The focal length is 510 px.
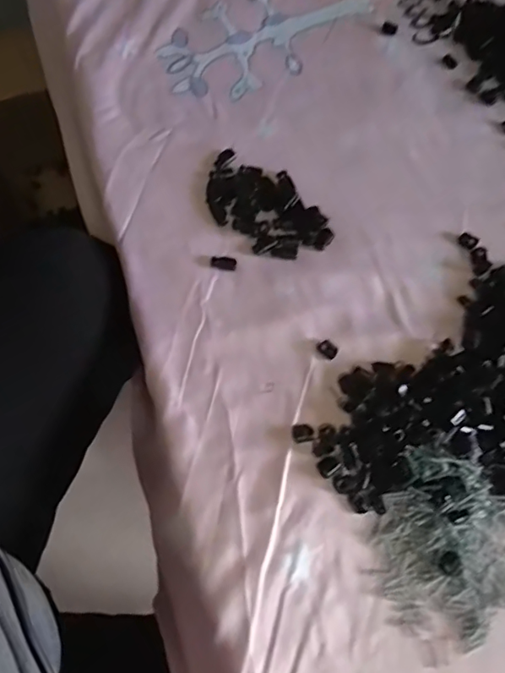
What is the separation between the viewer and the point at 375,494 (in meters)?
0.377

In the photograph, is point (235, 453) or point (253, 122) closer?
point (235, 453)

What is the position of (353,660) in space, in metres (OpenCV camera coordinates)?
(0.066, 0.213, 0.350)

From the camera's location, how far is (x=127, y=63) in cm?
47.9

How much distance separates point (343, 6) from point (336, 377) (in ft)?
1.267

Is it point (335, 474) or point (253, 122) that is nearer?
point (335, 474)

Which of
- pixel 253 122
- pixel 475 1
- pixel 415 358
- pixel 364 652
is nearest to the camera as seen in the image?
pixel 364 652

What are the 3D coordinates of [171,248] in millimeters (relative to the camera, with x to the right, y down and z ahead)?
(-68, -73, 421)

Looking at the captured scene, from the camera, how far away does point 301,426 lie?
39.0cm

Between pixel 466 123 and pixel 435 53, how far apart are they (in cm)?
8.6

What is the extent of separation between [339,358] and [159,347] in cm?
14.2

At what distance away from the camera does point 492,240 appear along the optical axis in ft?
1.479

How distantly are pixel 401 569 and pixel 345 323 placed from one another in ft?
0.593

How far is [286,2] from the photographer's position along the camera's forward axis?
1.684ft

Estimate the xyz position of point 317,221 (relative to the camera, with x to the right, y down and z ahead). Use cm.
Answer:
(5.5, -9.8, 43.8)

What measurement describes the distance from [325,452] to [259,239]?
18.0 cm

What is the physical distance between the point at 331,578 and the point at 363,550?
1.16 inches

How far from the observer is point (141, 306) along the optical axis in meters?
0.412

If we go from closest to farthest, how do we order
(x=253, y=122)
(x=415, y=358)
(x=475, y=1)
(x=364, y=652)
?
(x=364, y=652) → (x=415, y=358) → (x=253, y=122) → (x=475, y=1)

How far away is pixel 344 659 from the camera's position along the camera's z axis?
1.149 feet

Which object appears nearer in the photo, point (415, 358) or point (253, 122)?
point (415, 358)

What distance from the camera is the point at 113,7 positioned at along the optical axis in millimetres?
490

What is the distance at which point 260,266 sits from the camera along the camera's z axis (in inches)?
16.71
